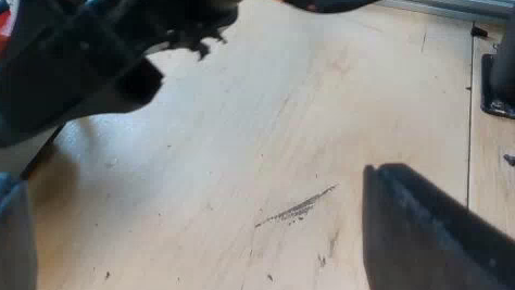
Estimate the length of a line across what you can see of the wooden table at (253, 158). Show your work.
Real size: about 27.0 cm
Edges: (48, 158), (466, 158)
Size in the image = 466 - 48 = 418 px
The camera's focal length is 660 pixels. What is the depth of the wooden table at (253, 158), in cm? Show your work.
Depth = focal length * real size / size in the image = 660 * 27.0 / 418 = 42.6 cm
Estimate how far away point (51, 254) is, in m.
0.358
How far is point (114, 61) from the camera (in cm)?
22.9
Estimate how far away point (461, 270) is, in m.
0.082
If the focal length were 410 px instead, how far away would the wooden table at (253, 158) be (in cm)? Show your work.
Depth = focal length * real size / size in the image = 410 * 27.0 / 418 = 26.5 cm
